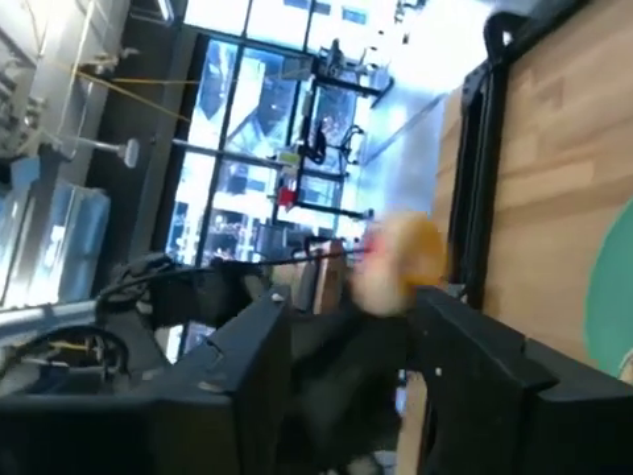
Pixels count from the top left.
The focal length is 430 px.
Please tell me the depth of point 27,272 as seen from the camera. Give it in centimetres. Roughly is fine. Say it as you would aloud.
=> Three hundred eleven centimetres.
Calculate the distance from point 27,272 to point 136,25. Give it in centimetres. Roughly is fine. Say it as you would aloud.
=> Two hundred seventy-three centimetres.
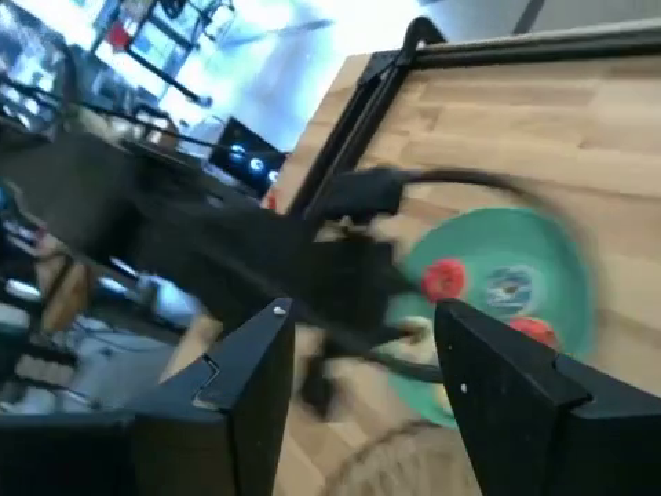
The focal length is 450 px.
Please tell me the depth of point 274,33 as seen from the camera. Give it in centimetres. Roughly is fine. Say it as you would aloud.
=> Three hundred fifty-three centimetres.
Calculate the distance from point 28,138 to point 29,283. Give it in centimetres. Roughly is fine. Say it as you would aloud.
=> One hundred fifty-seven centimetres.
